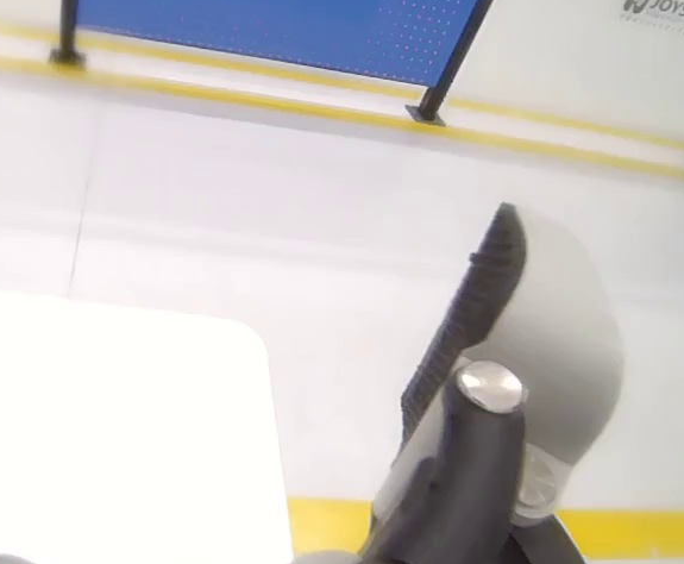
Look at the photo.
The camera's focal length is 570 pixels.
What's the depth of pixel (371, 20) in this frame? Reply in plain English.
In camera coordinates, pixel (371, 20) has a depth of 2081 mm.

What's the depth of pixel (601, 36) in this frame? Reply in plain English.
In camera coordinates, pixel (601, 36) has a depth of 2355 mm.

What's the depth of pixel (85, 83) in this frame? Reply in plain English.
In camera coordinates, pixel (85, 83) has a depth of 1728 mm.

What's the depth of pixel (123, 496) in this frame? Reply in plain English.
In camera coordinates, pixel (123, 496) has a depth of 354 mm.

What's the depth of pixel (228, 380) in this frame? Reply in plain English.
In camera coordinates, pixel (228, 380) has a depth of 447 mm.

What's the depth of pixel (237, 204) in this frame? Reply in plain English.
In camera coordinates, pixel (237, 204) has a depth of 1581 mm.

